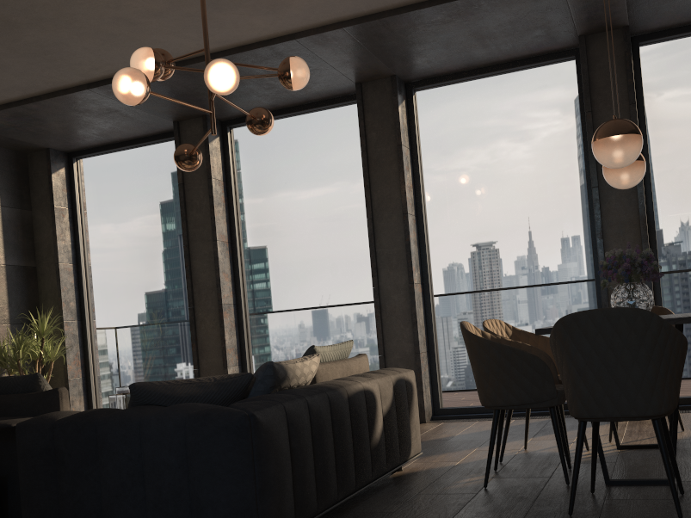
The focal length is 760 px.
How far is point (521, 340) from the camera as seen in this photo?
184 inches

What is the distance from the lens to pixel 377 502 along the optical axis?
11.7 ft

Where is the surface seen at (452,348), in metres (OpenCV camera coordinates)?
(0.94, 0.79, 6.64)

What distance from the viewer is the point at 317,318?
282 inches

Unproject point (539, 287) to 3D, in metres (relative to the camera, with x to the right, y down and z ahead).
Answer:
(1.65, 0.24, 6.38)

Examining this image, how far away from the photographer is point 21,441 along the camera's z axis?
10.1 feet

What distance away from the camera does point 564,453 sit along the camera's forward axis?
3910mm

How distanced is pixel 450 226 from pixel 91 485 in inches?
173

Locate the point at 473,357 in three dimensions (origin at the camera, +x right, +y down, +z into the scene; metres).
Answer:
(0.64, 0.49, 3.75)

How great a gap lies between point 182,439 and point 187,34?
12.1 ft

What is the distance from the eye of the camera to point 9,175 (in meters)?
8.04

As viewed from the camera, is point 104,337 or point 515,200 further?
point 104,337

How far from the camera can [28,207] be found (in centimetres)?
821

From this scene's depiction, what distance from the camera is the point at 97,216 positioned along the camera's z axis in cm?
824

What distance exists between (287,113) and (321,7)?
2065 mm

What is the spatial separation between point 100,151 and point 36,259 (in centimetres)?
132

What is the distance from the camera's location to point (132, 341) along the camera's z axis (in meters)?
7.98

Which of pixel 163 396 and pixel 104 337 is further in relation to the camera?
pixel 104 337

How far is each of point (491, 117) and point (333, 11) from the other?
6.11 feet

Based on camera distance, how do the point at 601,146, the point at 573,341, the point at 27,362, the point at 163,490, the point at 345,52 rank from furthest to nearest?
the point at 27,362
the point at 345,52
the point at 601,146
the point at 573,341
the point at 163,490

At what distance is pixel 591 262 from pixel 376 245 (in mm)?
1827

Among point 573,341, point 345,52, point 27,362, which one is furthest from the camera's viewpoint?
point 27,362

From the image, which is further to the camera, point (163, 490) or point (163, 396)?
point (163, 396)
